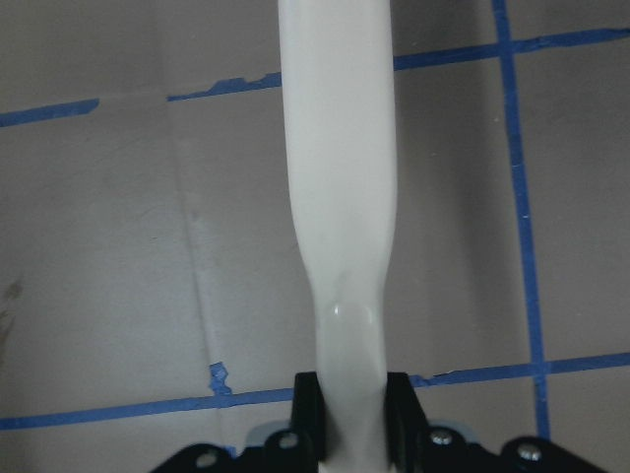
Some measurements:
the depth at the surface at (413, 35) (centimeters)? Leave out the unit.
31.3

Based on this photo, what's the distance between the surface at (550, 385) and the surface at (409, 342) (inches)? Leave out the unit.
4.1

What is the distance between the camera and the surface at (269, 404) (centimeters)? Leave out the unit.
34.8

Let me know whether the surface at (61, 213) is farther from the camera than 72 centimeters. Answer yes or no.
no

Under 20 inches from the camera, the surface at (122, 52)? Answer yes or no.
yes

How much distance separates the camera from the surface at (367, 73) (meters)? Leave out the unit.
0.149

